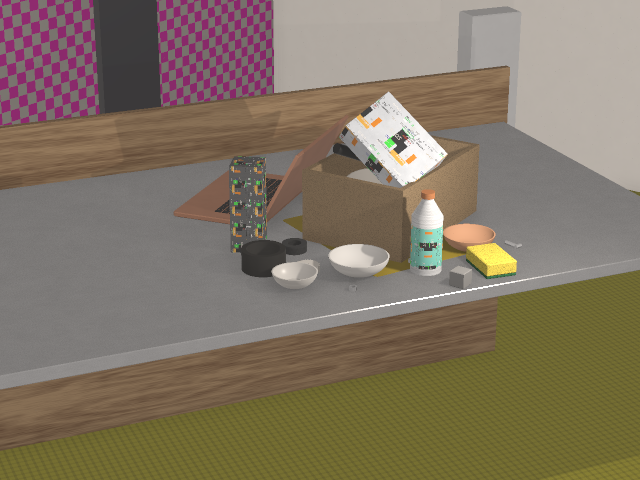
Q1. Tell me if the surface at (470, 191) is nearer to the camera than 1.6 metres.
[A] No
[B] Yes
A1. [A] No

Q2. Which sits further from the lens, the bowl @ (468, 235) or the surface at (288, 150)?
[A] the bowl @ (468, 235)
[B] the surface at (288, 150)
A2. [B] the surface at (288, 150)

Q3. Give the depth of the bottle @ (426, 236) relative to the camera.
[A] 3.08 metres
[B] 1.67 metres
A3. [A] 3.08 metres

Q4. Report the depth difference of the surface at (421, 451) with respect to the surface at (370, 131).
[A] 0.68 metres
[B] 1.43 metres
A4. [A] 0.68 metres

